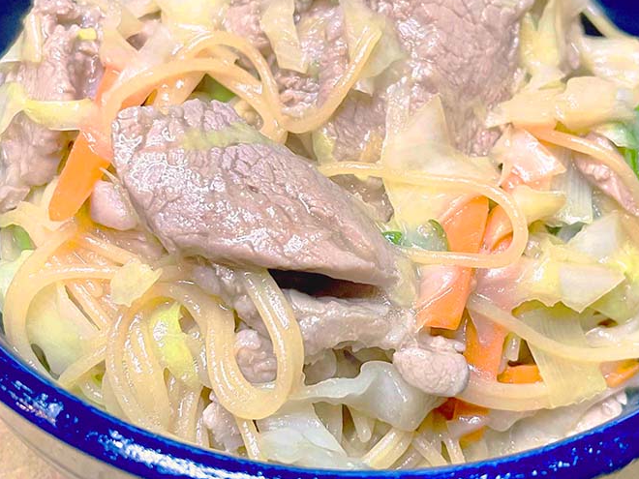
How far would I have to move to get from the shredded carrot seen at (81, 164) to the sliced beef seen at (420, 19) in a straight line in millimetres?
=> 68 mm.
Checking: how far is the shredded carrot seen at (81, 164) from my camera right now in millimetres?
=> 231 mm.
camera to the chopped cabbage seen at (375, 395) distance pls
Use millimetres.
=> 218 mm.
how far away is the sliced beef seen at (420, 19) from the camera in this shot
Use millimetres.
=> 250 mm.
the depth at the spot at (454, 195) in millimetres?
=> 233 mm.
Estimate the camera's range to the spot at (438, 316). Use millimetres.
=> 220 mm.
